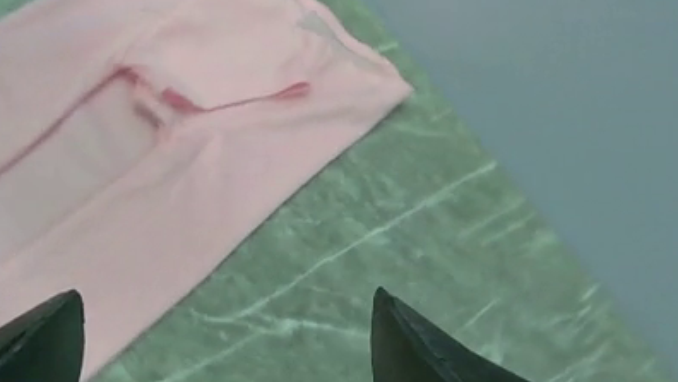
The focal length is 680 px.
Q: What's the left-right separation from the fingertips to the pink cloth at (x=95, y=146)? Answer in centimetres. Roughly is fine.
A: 11cm to the left, approximately.
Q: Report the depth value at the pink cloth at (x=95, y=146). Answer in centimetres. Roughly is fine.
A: It's roughly 52cm from the lens.
